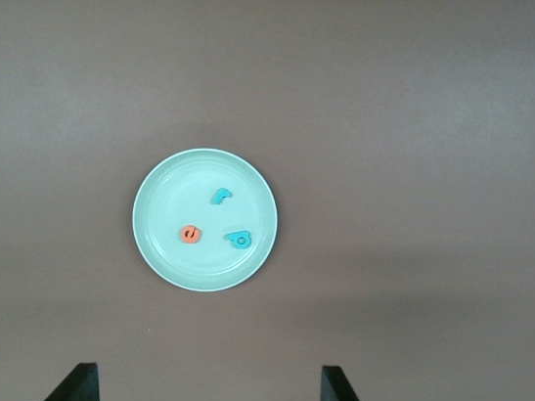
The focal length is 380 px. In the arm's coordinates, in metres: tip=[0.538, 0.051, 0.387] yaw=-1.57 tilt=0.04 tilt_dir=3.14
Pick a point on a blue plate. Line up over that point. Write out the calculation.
Blue plate: at (208, 190)
Where the gripper would land: (227, 237)
Offset right in the picture ≈ -0.026 m
Offset up in the picture ≈ 0.067 m
Picture right, in the arm's axes = (cos(yaw), sin(yaw)) = (cos(-1.57), sin(-1.57)) = (0.001, -1.000)
Picture up, in the arm's axes = (-sin(yaw), cos(yaw)) = (1.000, 0.001)
Move = offset right × picture right + offset up × picture up = -0.026 × (0.001, -1.000) + 0.067 × (1.000, 0.001) = (0.067, 0.026) m
Target = tip + move = (0.538, 0.051) + (0.067, 0.026) = (0.605, 0.077) m
Length of the move = √(0.067² + 0.026²) = 0.072 m
Lined up before the move (within 0.02 m)? 0.072 ≥ 0.02, so no
